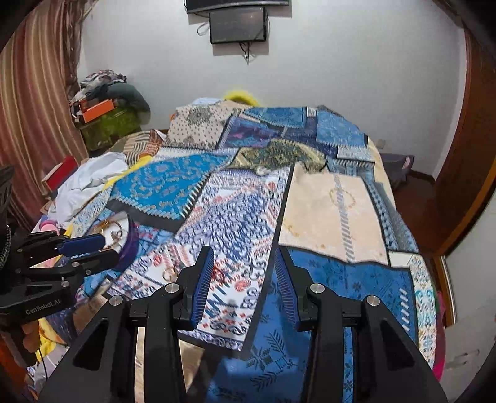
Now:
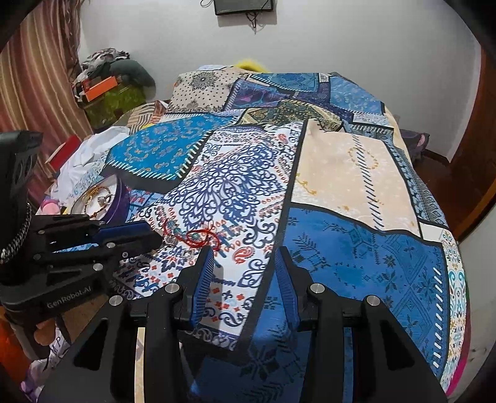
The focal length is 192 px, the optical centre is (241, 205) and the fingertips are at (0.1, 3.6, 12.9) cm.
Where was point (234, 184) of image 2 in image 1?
[233, 229]
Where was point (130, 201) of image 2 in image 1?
[139, 236]
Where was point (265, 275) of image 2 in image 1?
[259, 300]
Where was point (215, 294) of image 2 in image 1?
[224, 313]
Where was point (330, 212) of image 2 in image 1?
[309, 251]
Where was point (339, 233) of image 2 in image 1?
[315, 268]
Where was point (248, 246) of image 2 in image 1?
[246, 279]
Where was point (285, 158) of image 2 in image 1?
[274, 204]
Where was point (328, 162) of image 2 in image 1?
[310, 205]
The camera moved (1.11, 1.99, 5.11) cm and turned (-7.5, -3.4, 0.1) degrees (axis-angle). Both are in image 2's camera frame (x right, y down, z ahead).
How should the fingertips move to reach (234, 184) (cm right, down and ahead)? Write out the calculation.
In image 1: (233, 229)
Lens distortion: small
Corrected for the turn = (233, 229) rotated by (7.5, 3.4, -0.1) degrees = (244, 204)
Parallax in y = 204 - 184 = 20 px
Pixels from centre = 204 - 205 = -1 px
Depth = (focal length × move down - pixels from centre × move ahead) / parallax = (192 × 1.99 - (-1) × 5.11) / 20 = (382.08 - (-5.11)) / 20 = 387.19 / 20 = 19.4 cm
Right of the camera = (x - centre x) × depth / focal length = (234 - 241) × 19.4 / 192 = -0.7 cm
Down from the camera = (y - centre y) × depth / focal length = (184 - 205) × 19.4 / 192 = -2.1 cm
Offset = (right, down, depth) - fingertips = (-0.7, -2.1, 19.4) - (0.1, 3.6, 12.9) = (-0.8, -5.7, 6.5) cm
Between the fingers? no
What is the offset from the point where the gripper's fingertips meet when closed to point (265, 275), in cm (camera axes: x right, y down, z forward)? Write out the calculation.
In image 1: (259, 300)
Lens distortion: small
Corrected for the turn = (259, 300) rotated by (7.5, 3.4, -0.1) degrees = (269, 271)
Parallax in x = 269 - 265 = 4 px, too small to triangulate
Estimated depth ≈ 12.4 cm
Right of the camera ≈ 1.6 cm
Down from the camera ≈ 4.8 cm
Offset = (right, down, depth) - fingertips = (1.6, 4.8, 12.4) - (0.1, 3.6, 12.9) = (1.5, 1.2, -0.5) cm
Between the fingers? yes
